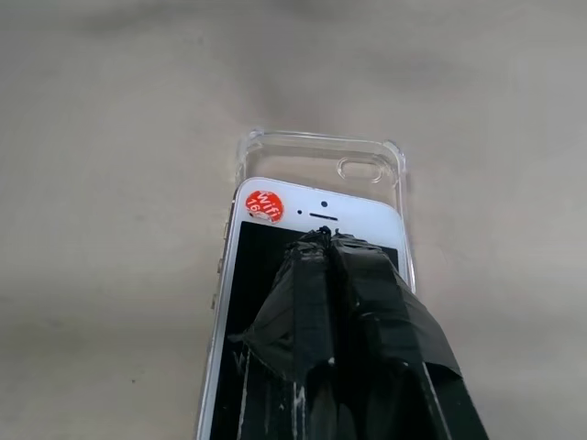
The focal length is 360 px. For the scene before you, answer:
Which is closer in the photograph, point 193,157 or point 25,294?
point 25,294

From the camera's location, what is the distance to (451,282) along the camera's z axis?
119 mm

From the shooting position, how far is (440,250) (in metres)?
0.12

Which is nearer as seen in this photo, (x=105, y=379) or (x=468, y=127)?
(x=105, y=379)

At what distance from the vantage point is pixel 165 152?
0.13 meters

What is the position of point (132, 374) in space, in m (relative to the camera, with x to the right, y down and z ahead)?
(-0.043, 0.043, 0.100)

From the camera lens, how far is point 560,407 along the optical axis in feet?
0.35

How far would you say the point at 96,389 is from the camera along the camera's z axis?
97 mm

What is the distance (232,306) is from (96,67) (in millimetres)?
106

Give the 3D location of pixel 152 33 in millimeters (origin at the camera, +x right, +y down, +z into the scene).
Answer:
(-55, -75, 144)

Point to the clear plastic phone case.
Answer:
(367, 162)

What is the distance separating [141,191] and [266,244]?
4.7 cm

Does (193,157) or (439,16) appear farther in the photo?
(439,16)

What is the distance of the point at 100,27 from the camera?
0.14 m

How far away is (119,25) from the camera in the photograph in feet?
0.47

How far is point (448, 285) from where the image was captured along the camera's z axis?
118mm

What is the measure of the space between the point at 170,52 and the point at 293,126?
58 millimetres

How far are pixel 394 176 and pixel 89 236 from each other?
4.13 inches
